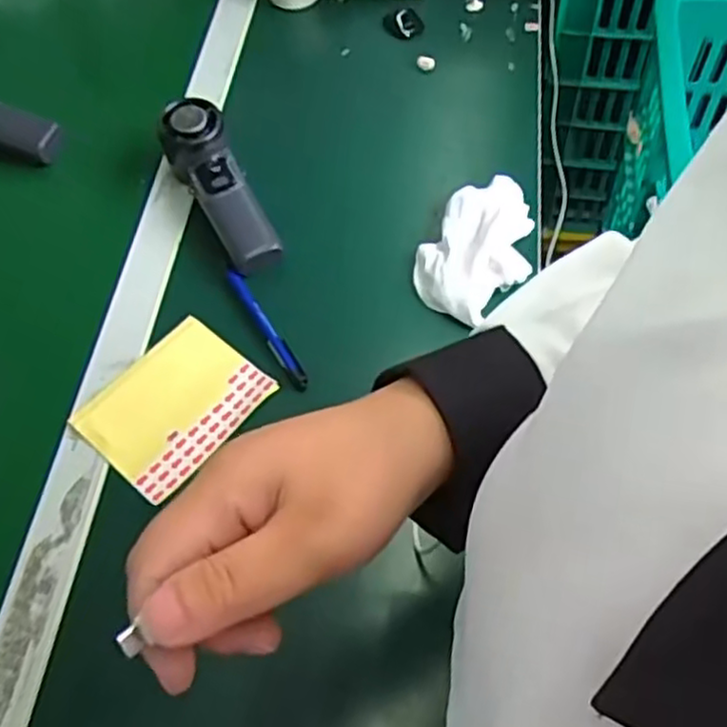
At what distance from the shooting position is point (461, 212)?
573mm

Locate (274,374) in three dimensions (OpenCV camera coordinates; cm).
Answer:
(-6.6, 0.8, 53.6)

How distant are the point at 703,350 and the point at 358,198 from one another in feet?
1.810

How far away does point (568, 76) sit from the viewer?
79.4 cm

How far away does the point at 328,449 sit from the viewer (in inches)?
9.36

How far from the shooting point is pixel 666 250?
183mm

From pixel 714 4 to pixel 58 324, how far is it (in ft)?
2.394

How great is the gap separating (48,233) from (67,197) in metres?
0.046

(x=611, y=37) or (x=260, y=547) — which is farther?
(x=611, y=37)

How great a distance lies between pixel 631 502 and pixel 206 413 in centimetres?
40.4

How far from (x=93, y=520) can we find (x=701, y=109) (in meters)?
0.729

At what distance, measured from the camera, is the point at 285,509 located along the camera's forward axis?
0.220 m

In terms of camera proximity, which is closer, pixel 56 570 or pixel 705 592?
pixel 705 592

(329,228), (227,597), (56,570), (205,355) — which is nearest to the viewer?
(227,597)

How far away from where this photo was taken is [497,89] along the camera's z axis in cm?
69.1

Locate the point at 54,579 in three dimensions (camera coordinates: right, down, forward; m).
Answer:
(-0.201, 0.140, 0.469)

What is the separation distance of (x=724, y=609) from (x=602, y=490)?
3.8 cm

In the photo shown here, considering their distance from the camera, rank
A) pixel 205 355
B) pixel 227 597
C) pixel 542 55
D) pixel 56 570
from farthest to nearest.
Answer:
pixel 542 55 > pixel 205 355 > pixel 56 570 > pixel 227 597

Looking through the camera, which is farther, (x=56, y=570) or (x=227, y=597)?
(x=56, y=570)

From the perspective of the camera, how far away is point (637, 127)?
2.370 ft

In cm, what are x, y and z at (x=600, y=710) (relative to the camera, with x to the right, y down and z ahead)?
(5.1, 7.4, 15.4)

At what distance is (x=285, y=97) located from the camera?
0.672 meters

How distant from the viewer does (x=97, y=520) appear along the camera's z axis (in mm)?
486
